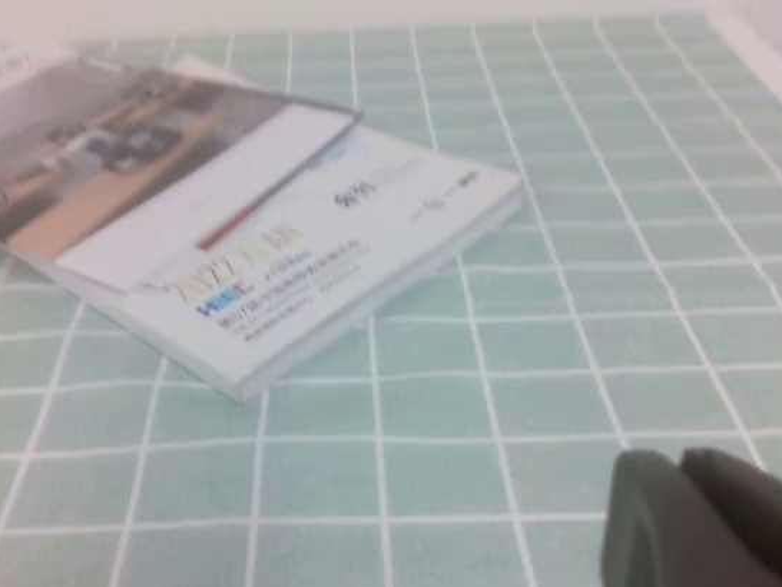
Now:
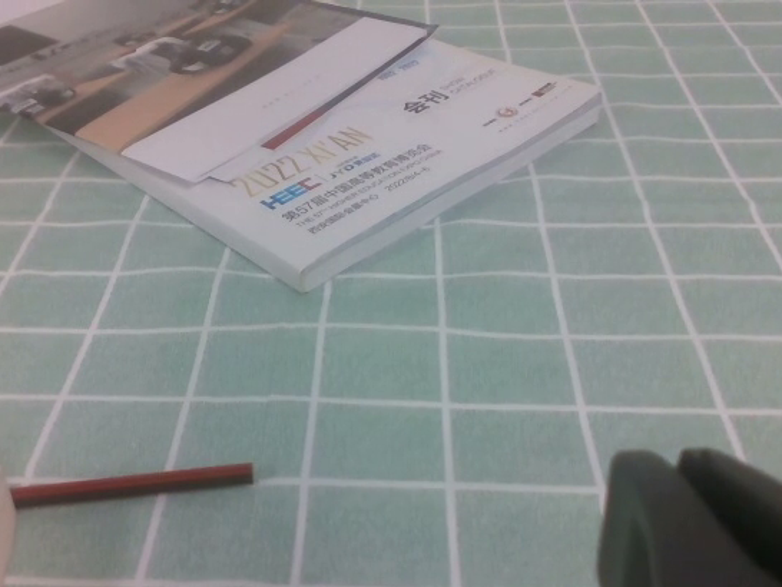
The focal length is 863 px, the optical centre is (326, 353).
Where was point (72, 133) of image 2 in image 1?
[3, 242]
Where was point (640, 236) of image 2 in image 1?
[566, 329]
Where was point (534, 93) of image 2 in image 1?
[459, 182]
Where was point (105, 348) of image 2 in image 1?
[41, 474]
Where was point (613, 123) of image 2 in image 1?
[536, 208]
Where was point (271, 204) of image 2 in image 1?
[206, 310]
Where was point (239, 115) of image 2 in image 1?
[172, 214]
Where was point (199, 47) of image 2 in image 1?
[130, 142]
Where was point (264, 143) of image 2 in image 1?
[198, 244]
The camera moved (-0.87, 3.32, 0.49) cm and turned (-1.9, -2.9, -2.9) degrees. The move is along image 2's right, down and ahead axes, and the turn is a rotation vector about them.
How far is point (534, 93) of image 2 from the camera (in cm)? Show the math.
Same point in image 1: (459, 182)
Lens distortion: small
With the camera's turn undone = (459, 182) rotated by (1.9, 2.9, 2.9) degrees = (515, 158)
Shift in y = 158 - 93 = 65 px
Pixels from centre = 158 - 353 = -195 px
Depth = (focal length × move down - pixels from centre × move ahead) / shift = (863 × 3.32 - (-195) × 0.49) / 65 = (2865.16 - (-95.55)) / 65 = 2960.71 / 65 = 45.5 cm
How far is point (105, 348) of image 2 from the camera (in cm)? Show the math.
Same point in image 1: (41, 474)
Lens distortion: small
With the camera's turn undone = (41, 474) rotated by (1.9, 2.9, 2.9) degrees = (85, 430)
Shift in y = 430 - 348 = 82 px
Pixels from centre = 430 - 353 = 77 px
Depth = (focal length × move down - pixels from centre × move ahead) / shift = (863 × 3.32 - 77 × 0.49) / 82 = (2865.16 - 37.73) / 82 = 2827.43 / 82 = 34.5 cm
